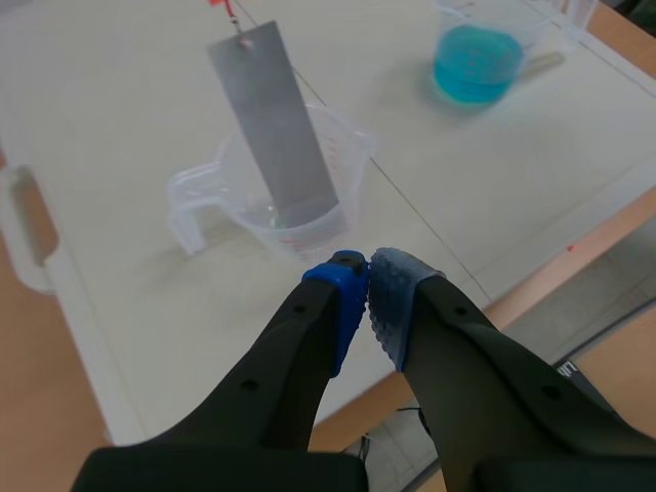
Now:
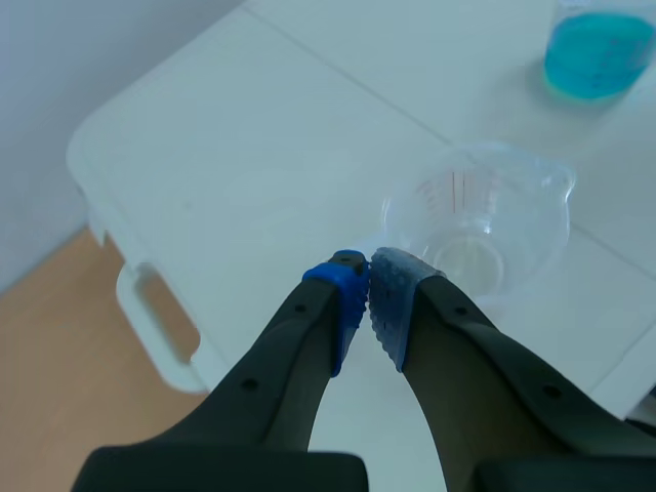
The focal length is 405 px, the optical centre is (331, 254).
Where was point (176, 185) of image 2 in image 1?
[76, 101]
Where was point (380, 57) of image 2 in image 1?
[301, 24]
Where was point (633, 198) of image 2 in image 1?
[470, 194]
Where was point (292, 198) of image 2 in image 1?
[181, 135]
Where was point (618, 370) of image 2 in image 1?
hidden
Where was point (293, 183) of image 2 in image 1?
[186, 122]
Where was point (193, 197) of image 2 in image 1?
[89, 115]
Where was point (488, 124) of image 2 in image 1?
[374, 106]
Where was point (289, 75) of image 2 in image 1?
[213, 21]
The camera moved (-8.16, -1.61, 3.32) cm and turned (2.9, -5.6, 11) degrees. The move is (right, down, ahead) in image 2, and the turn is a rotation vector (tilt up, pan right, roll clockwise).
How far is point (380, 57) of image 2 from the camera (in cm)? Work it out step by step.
Same point in image 1: (301, 24)
Lens distortion: small
With the camera's turn undone = (301, 24) rotated by (-2.9, 5.6, -11) degrees = (301, 58)
Parallax in x = 301 − 380 = -79 px
Pixels from centre = 301 − 331 = -30 px
Depth = (focal length × move right − pixels from centre × move ahead) ÷ parallax = (405 × (-8.16) − (-30) × 3.32) ÷ (-79) = (-3304.8 − (-99.6)) ÷ (-79) = -3205.2 ÷ (-79) = 40.6 cm
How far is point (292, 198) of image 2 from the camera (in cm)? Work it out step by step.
Same point in image 1: (181, 135)
Lens distortion: small
With the camera's turn undone = (181, 135) rotated by (-2.9, 5.6, -11) degrees = (209, 186)
Parallax in x = 209 − 292 = -83 px
Pixels from centre = 209 − 331 = -122 px
Depth = (focal length × move right − pixels from centre × move ahead) ÷ parallax = (405 × (-8.16) − (-122) × 3.32) ÷ (-83) = (-3304.8 − (-405.04)) ÷ (-83) = -2899.76 ÷ (-83) = 34.9 cm
